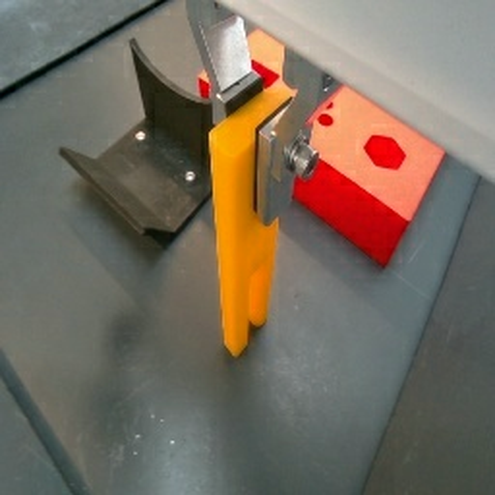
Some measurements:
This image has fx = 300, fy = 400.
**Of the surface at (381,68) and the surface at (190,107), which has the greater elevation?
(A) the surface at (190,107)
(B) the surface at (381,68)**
(B) the surface at (381,68)

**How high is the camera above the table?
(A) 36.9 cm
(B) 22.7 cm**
(B) 22.7 cm

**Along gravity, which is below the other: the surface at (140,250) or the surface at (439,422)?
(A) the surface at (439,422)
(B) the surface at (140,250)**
(B) the surface at (140,250)

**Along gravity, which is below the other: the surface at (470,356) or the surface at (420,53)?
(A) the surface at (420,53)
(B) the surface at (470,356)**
(B) the surface at (470,356)

